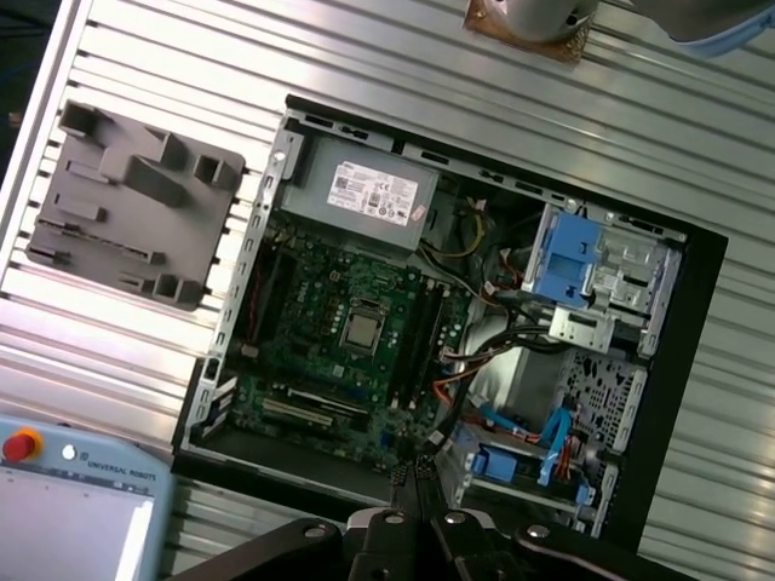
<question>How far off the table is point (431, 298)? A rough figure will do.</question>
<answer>~0.02 m</answer>
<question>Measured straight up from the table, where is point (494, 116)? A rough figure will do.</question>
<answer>~0.00 m</answer>
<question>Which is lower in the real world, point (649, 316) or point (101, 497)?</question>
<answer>point (101, 497)</answer>
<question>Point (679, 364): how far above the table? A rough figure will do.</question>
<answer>~0.17 m</answer>
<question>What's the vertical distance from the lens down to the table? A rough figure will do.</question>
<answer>~0.60 m</answer>
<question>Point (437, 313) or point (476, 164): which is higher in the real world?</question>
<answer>point (476, 164)</answer>
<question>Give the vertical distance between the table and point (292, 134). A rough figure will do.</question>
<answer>~0.17 m</answer>
